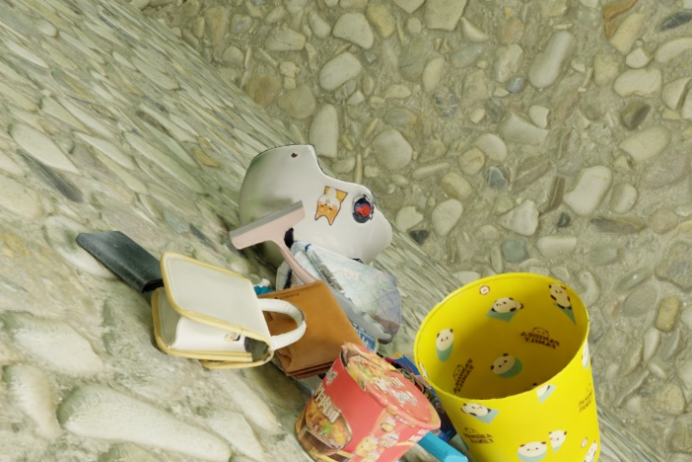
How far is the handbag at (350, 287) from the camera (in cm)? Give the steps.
Edges: (292, 249), (402, 321)
Actual size ≈ 20.4 cm
Size in pixels = √((402 - 292)² + (321 - 249)²) = 131 px
Focal length ≈ 900 px
Distance = focal length · actual size / size in pixels = 900 · 20.4 / 131 = 140.2 cm
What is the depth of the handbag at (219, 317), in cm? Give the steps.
Edges: (152, 293), (297, 341)
Actual size ≈ 16.9 cm
Size in pixels = √((297 - 152)² + (341 - 293)²) = 153 px
Distance = focal length · actual size / size in pixels = 900 · 16.9 / 153 = 99.4 cm
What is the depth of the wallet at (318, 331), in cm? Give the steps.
Edges: (302, 284), (322, 374)
Actual size ≈ 11.0 cm
Size in pixels = √((322 - 302)² + (374 - 284)²) = 92 px
Distance = focal length · actual size / size in pixels = 900 · 11.0 / 92 = 107.6 cm
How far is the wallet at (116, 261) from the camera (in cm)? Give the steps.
Edges: (82, 232), (156, 288)
Actual size ≈ 10.9 cm
Size in pixels = √((156 - 82)² + (288 - 232)²) = 93 px
Distance = focal length · actual size / size in pixels = 900 · 10.9 / 93 = 105.5 cm
